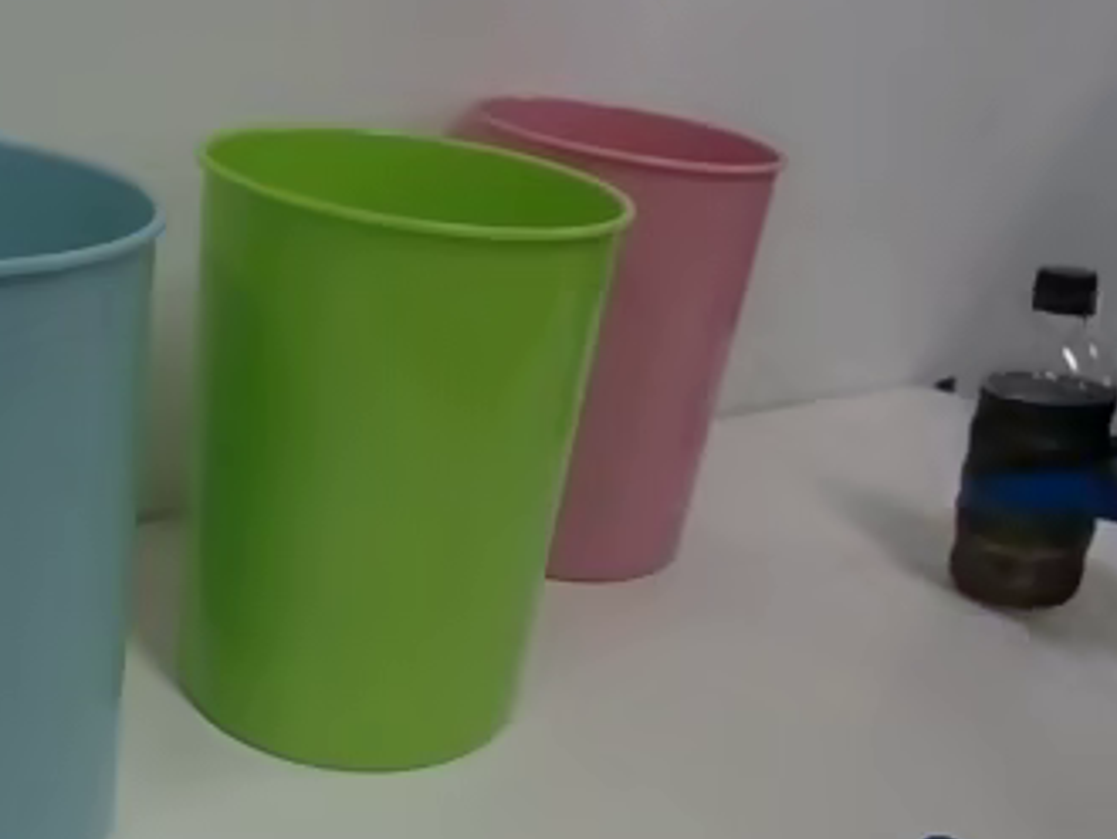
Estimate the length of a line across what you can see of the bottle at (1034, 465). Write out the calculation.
True size ≈ 17.6 cm
Opposite edges: (1009, 608), (1069, 268)
Apparent size = √((1069 − 1009)² + (608 − 268)²) = 345 px
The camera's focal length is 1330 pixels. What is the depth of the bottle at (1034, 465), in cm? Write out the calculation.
Depth = focal length × true size ÷ apparent size = 1330 × 17.6 ÷ 345 = 67.8 cm
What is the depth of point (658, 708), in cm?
56.2
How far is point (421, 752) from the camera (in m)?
0.495
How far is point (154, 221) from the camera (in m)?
0.367
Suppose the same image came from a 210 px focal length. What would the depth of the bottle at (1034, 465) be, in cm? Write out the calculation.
Depth = focal length × true size ÷ apparent size = 210 × 17.6 ÷ 345 = 10.7 cm
